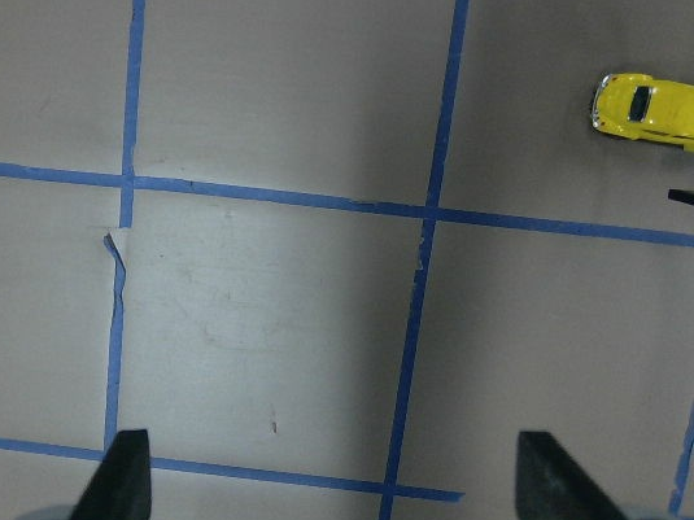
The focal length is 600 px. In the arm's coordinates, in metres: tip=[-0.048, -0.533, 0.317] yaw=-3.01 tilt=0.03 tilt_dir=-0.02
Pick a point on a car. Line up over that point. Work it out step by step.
Car: at (637, 106)
Going straight down, the gripper lands at: (312, 256)
Offset right in the image ≈ 0.232 m
Offset up in the image ≈ 0.109 m
Image right, in the arm's axes = (cos(yaw), sin(yaw)) = (cos(-3.01), sin(-3.01)) = (-0.991, -0.131)
Image up, in the arm's axes = (-sin(yaw), cos(yaw)) = (0.131, -0.991)
Move = offset right * image right + offset up * image up = 0.232 * (-0.991, -0.131) + 0.109 * (0.131, -0.991) = (-0.216, -0.138) m
Target = tip + move = (-0.048, -0.533) + (-0.216, -0.138) = (-0.264, -0.671) m
Length of the move = sqrt((-0.216)^2 + (-0.138)^2) = 0.256 m
Lined up already (within 0.02 m)? 0.256 >= 0.02, so no
